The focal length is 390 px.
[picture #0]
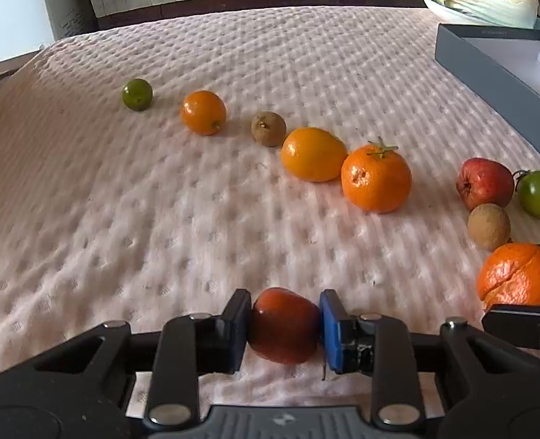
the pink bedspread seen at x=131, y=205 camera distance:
22.5 centimetres
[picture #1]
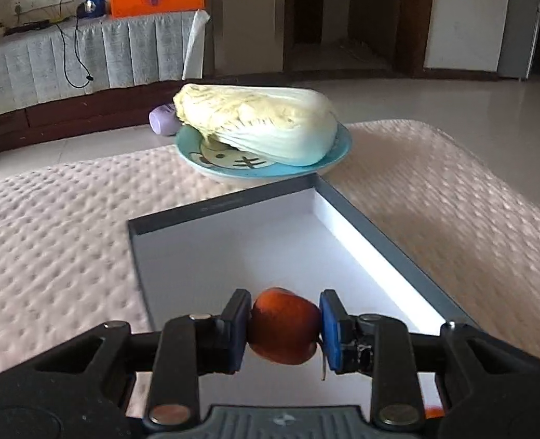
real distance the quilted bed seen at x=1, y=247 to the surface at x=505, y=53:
336.0 centimetres
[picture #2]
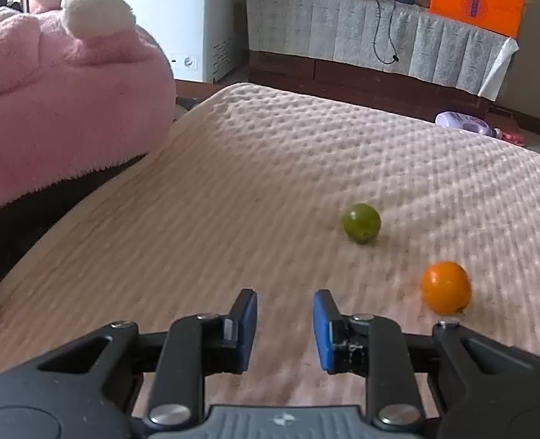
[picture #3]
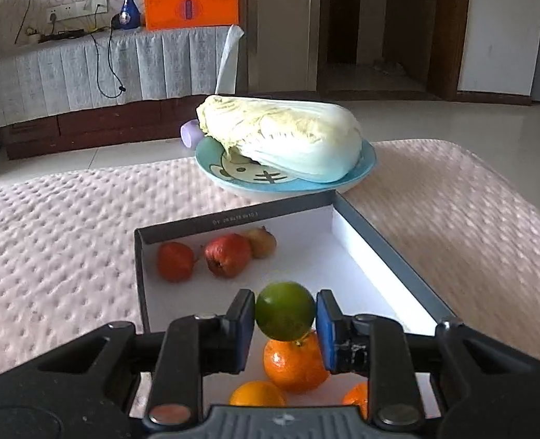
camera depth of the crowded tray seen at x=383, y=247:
27.2 centimetres
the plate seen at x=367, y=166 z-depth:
40.4 centimetres
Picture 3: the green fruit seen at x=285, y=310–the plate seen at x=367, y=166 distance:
29.3 centimetres
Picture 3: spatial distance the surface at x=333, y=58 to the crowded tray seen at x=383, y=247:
321.4 centimetres
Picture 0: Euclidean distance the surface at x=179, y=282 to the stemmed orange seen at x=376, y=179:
11.4 centimetres
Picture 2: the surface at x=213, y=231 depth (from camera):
26.9 centimetres
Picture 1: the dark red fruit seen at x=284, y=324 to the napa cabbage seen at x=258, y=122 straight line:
30.2 centimetres
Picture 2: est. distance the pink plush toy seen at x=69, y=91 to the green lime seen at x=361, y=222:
22.9 centimetres
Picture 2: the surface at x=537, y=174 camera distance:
38.2 centimetres
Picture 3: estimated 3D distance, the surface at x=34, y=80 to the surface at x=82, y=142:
37.9 centimetres
